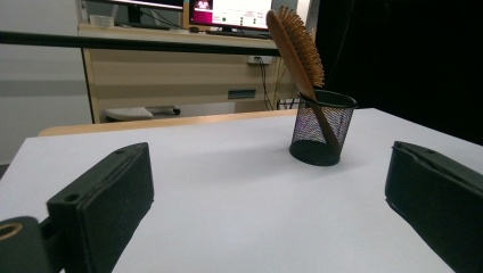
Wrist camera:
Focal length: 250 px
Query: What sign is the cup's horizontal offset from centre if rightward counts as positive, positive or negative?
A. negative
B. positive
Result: B. positive
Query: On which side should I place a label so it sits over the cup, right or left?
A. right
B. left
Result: A. right
